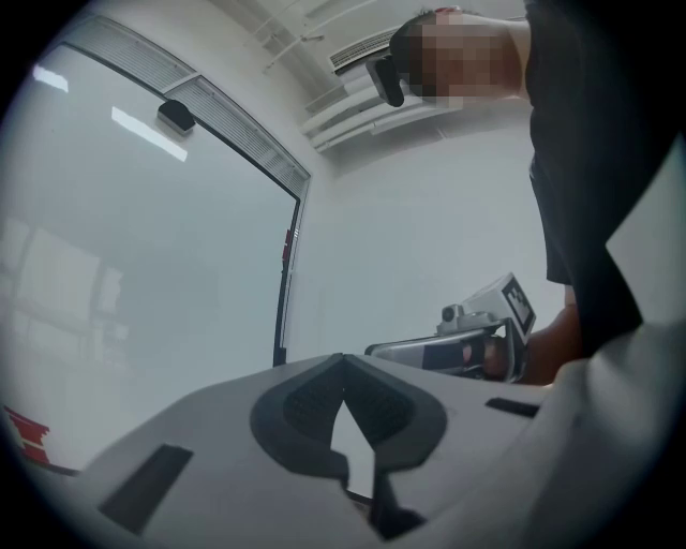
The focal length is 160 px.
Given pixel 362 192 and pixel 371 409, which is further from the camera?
pixel 362 192

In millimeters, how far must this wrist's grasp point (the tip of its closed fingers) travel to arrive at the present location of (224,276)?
405

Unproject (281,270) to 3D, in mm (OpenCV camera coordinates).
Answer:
(-205, -13, 519)

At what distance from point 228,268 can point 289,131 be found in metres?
1.316

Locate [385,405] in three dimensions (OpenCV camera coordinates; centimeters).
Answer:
(2.0, 6.3, 6.4)

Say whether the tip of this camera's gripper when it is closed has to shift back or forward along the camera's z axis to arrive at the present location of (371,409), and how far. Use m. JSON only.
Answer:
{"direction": "back", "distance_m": 0.036}

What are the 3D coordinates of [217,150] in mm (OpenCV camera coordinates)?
(-369, -365, 332)

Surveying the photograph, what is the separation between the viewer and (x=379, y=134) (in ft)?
4.768

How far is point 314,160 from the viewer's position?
1.248 meters

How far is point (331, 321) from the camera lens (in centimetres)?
101.3

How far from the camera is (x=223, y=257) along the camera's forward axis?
36.4 centimetres

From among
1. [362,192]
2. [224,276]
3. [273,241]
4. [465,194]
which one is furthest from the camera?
[362,192]

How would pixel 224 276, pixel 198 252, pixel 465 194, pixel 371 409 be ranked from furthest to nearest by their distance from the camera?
pixel 465 194
pixel 224 276
pixel 198 252
pixel 371 409

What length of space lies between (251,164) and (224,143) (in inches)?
4.46

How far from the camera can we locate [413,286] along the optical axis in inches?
33.91

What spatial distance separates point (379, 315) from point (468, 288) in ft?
1.661

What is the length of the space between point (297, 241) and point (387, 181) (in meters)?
0.869

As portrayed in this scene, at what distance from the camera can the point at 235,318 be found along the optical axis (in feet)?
1.216

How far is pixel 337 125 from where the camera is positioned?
3.577 feet

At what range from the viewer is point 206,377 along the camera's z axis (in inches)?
10.71

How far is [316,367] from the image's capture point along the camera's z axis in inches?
3.42

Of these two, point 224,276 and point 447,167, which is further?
point 447,167

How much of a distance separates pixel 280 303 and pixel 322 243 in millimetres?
776

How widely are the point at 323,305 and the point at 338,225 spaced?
2.067ft

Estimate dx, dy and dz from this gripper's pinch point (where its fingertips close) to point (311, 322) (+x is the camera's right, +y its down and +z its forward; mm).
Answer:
(-208, 248, 880)

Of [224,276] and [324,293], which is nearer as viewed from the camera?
[224,276]

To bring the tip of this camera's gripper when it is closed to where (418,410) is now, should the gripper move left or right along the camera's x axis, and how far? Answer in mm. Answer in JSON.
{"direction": "right", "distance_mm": 18}
